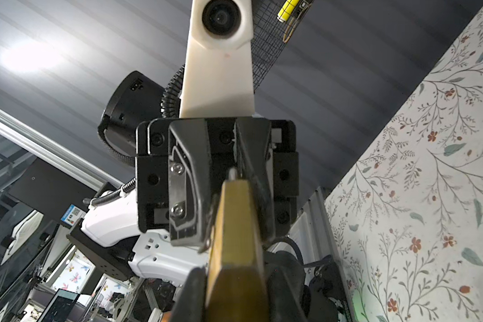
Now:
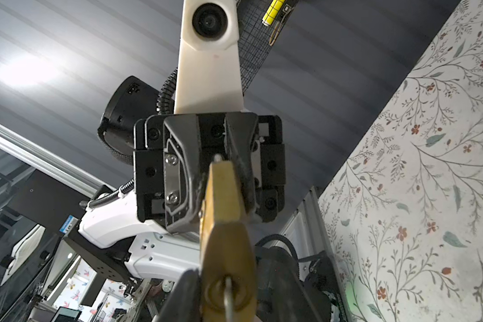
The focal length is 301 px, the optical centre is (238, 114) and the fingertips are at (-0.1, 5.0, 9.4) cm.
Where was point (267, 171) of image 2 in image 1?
[279, 181]
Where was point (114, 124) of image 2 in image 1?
[116, 122]
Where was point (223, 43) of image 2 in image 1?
[235, 42]
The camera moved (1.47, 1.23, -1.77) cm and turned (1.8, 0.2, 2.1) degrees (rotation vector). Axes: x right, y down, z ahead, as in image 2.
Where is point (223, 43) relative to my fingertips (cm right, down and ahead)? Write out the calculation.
Same point in image 1: (235, 42)
Lens distortion: small
Without the rotation = (235, 42) rotated by (-1.8, -0.2, -2.1) degrees = (232, 52)
Disparity in x = 232 - 223 = 9 px, too small to triangulate
Estimated depth ~ 19.3 cm
Right of the camera ~ -0.9 cm
Down from the camera ~ -4.2 cm
Offset = (right, down, depth) - fingertips = (-0.9, -4.2, 19.3) - (-0.1, 5.0, 9.4) = (-0.8, -9.2, 9.9) cm
Between the fingers? no
